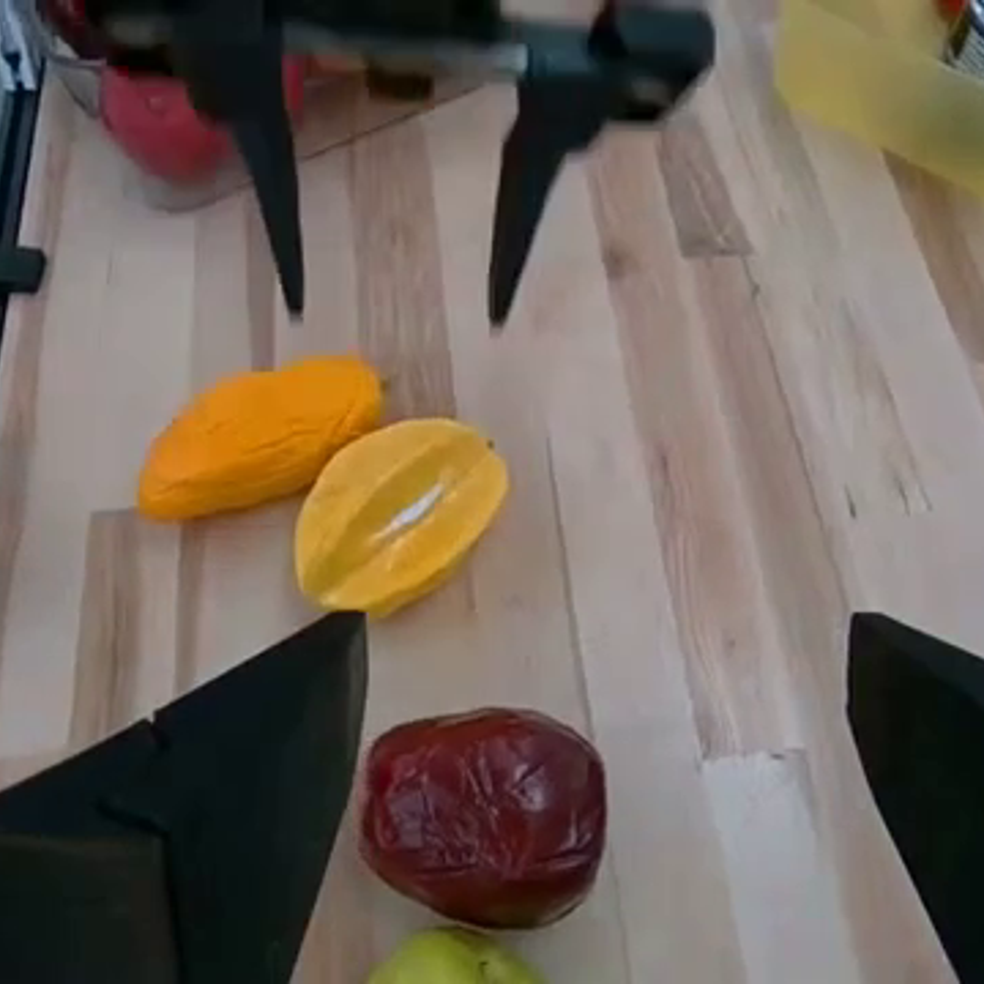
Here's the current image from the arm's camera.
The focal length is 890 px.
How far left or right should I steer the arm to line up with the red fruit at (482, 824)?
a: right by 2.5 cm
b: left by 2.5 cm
b: left by 2.5 cm
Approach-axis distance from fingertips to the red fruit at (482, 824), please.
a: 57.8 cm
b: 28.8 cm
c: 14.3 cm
c: 14.3 cm
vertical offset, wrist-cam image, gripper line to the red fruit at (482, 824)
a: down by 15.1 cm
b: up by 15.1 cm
a: down by 15.1 cm
